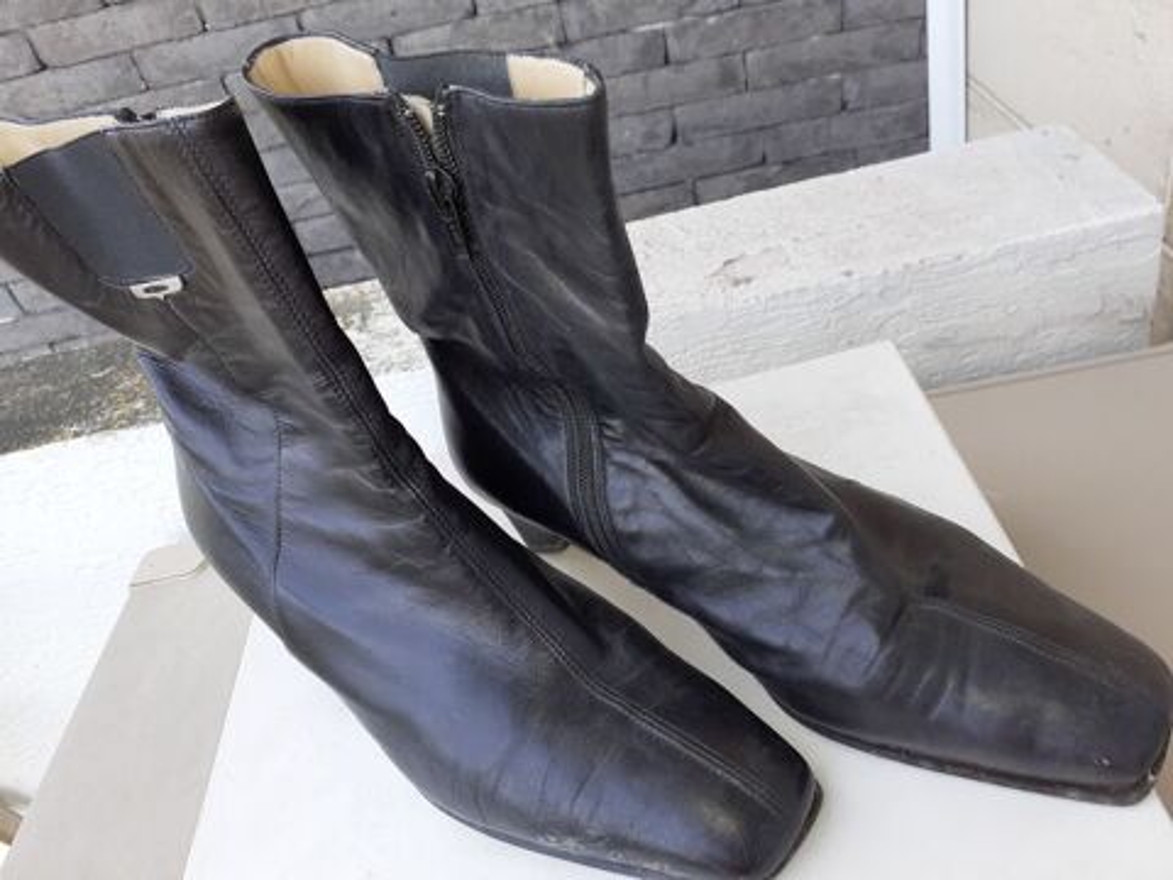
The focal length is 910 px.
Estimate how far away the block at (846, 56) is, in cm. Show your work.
Endpoints: (746, 67), (924, 39)
True size ≈ 21.6 cm
Size in pixels = sqrt((924 - 746)^2 + (67 - 39)^2) = 180 px
Distance = focal length * true size / size in pixels = 910 * 21.6 / 180 = 109.2 cm
